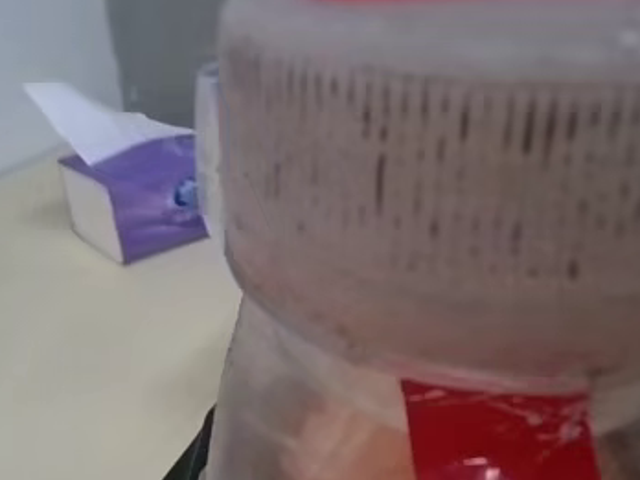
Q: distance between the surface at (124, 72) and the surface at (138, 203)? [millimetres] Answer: 392 mm
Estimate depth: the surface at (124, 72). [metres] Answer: 0.893 m
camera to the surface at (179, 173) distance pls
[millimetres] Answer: 571 mm
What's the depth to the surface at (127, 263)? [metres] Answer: 0.552 m
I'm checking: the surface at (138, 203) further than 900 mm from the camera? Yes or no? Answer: No
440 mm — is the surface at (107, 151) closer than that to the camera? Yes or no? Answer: No
